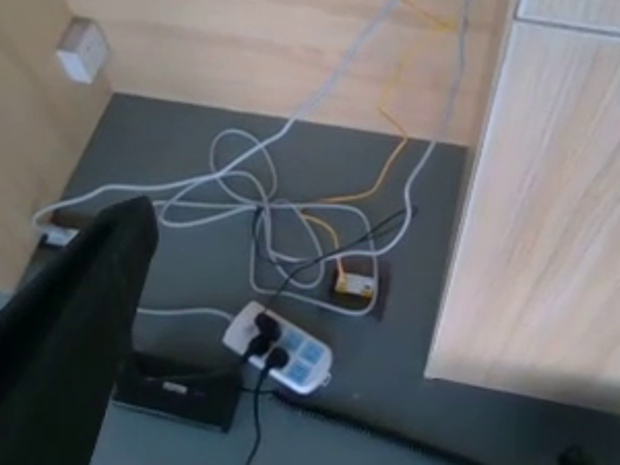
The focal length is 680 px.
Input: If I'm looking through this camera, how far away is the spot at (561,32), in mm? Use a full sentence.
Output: The distance between the lens and the spot at (561,32) is 405 mm.
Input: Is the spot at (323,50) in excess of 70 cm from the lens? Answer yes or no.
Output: Yes.
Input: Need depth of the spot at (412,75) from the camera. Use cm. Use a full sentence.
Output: From where the picture was taken, the spot at (412,75) is about 109.0 cm away.
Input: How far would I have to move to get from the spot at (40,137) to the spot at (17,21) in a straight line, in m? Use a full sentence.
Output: Taking depth into account, the spot at (40,137) and the spot at (17,21) are 0.183 m apart.
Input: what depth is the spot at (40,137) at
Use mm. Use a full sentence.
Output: The spot at (40,137) is at a depth of 1157 mm.
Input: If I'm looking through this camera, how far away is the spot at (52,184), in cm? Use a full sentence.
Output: Looking through the camera, the spot at (52,184) is about 120.5 cm away.
